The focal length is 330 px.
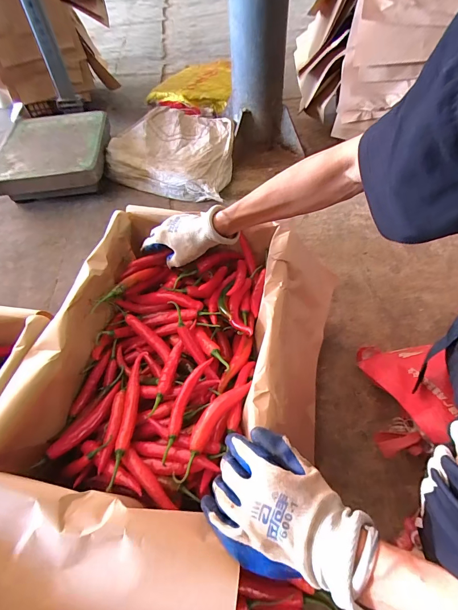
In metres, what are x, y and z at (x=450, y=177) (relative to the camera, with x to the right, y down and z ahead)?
(0.161, -0.093, 0.237)

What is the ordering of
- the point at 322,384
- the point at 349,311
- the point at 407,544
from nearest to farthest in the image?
the point at 407,544 → the point at 322,384 → the point at 349,311

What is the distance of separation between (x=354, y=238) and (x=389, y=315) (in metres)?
0.25

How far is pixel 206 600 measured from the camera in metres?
0.28

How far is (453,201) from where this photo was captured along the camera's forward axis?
0.840 feet

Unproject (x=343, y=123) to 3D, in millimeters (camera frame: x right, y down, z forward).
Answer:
(350, -555, 992)

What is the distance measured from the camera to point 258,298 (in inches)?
20.73

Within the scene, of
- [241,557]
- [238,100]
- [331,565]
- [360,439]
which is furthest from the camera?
[238,100]

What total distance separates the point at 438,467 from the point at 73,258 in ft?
2.83

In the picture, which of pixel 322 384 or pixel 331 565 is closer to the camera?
pixel 331 565

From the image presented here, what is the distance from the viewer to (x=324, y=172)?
396mm

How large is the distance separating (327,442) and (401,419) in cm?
12.5

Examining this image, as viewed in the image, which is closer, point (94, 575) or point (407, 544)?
point (94, 575)

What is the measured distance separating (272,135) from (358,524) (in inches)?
44.71

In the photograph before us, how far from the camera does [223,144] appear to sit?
103.7 cm

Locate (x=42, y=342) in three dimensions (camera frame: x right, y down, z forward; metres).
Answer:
(-0.240, 0.048, 0.419)

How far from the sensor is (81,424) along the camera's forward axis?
42.6cm

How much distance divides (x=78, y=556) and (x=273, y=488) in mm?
186

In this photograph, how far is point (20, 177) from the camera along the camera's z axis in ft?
2.91

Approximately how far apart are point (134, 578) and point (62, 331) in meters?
0.28

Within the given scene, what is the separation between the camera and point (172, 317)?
0.52m

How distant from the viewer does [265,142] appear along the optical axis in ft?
3.61

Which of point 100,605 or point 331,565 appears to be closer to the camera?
point 331,565
